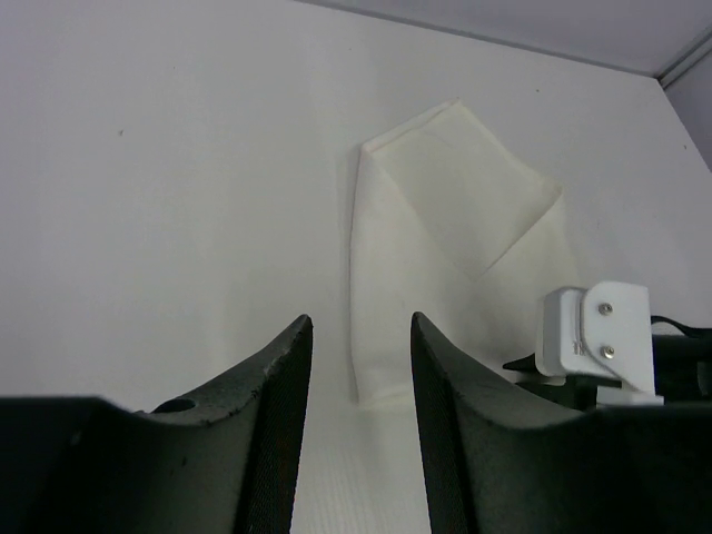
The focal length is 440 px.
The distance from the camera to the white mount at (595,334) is 19.7 centimetres.
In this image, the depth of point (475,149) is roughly 47.7 centimetres.
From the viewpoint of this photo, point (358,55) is 47.7 centimetres away.
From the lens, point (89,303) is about 28.3 centimetres away.
